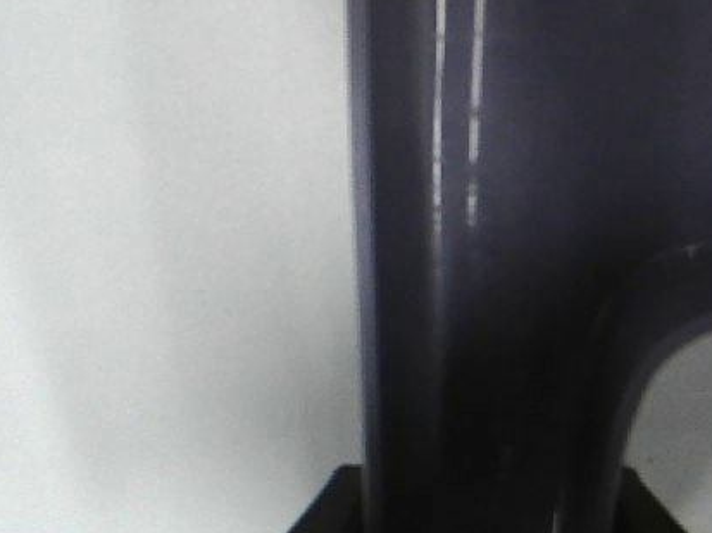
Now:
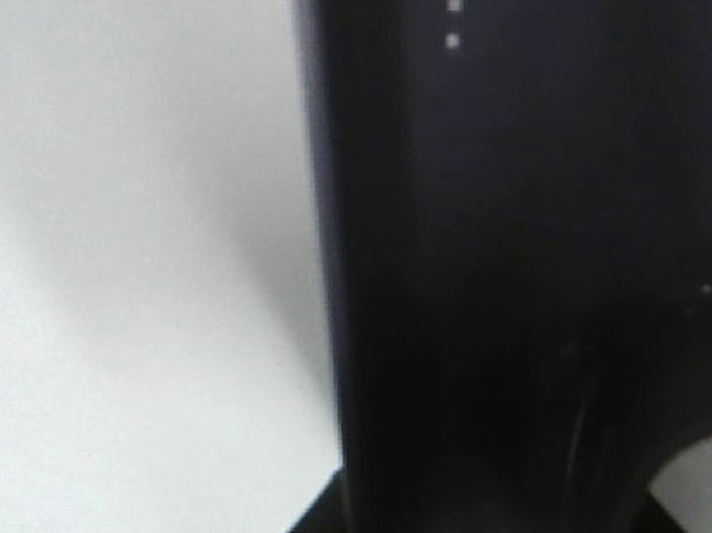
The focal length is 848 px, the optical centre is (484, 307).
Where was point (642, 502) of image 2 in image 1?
on the gripper
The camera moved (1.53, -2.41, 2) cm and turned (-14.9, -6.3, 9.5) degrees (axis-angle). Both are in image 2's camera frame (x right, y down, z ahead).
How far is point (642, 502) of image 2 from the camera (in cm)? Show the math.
Match in image 1: it moves with the camera, so can't triangulate
Depth by eye ≈ 10.6 cm
